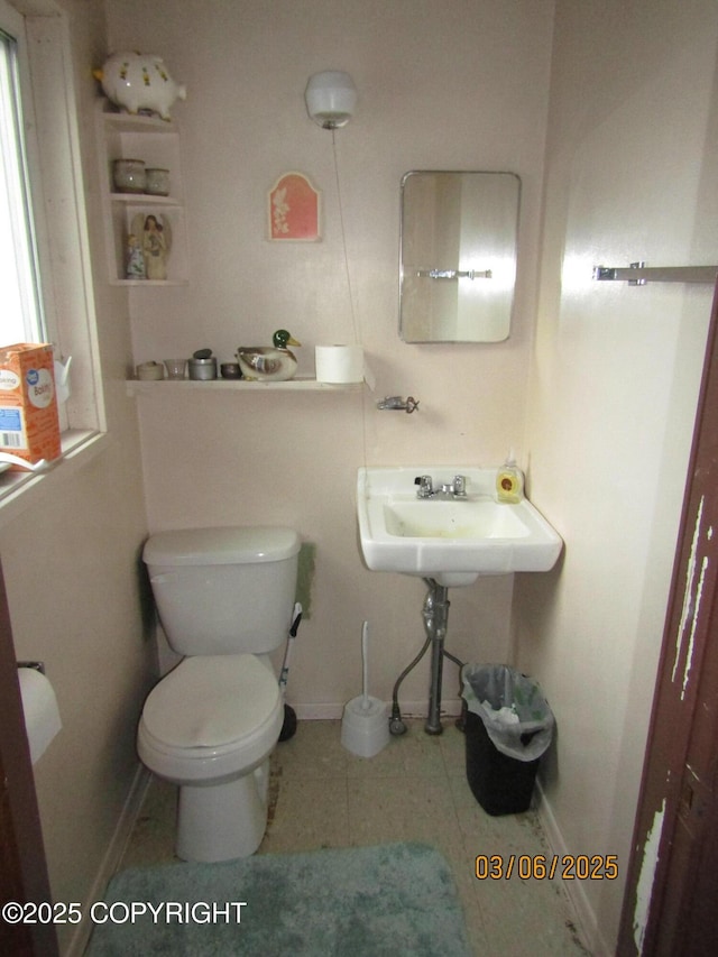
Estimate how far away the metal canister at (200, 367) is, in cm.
185.7
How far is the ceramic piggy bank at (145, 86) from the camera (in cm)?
157.3
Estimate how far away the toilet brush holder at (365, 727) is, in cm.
211.5
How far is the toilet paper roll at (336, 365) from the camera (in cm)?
179.7
